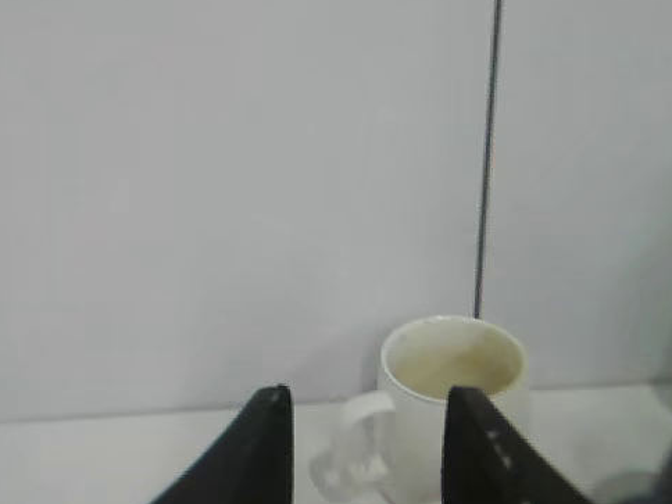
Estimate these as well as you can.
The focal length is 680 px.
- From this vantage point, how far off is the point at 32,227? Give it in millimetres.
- about 400 millimetres
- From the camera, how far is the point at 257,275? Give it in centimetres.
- about 42.3 centimetres
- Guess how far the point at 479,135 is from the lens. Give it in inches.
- about 15.3 inches
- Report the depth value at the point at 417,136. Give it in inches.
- about 15.2 inches
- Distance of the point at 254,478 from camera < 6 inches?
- yes
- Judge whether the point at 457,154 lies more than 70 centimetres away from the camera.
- no
